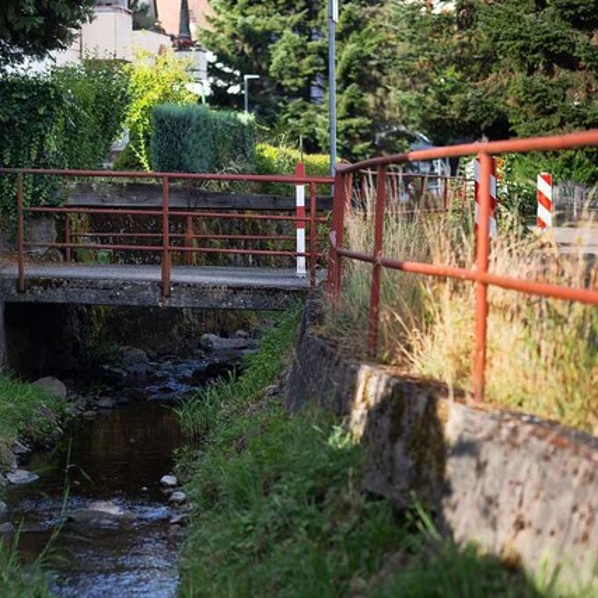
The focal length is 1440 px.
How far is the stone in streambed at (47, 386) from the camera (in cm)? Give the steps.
Opposite edges: (33, 381), (66, 398)
Physical span ≈ 37.4 cm
Span in the image = √((66 − 33)² + (398 − 381)²) = 37 px
Depth = focal length × physical span ÷ span in the image = 1440 × 37.4 ÷ 37 = 1455.6 cm
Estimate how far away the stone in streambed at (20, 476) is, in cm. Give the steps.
Opposite edges: (5, 476), (38, 476)
Physical span ≈ 24.9 cm
Span in the image = 38 − 5 = 33 px
Depth = focal length × physical span ÷ span in the image = 1440 × 24.9 ÷ 33 = 1086.5 cm
